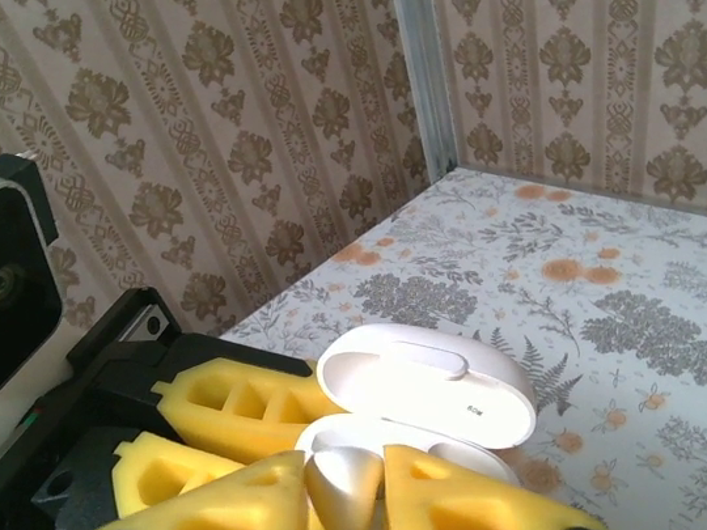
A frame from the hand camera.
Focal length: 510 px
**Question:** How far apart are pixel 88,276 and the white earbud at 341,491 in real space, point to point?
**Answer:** ~59.0 centimetres.

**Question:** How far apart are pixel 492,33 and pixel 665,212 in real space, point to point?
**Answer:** ~32.7 centimetres.

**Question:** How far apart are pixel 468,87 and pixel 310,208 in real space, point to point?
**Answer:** ~30.6 centimetres.

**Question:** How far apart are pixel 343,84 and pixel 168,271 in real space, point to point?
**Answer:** ~35.9 centimetres.

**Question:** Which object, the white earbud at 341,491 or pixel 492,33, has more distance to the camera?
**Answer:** Pixel 492,33.

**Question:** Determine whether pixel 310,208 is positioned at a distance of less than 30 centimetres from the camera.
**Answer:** Nope.

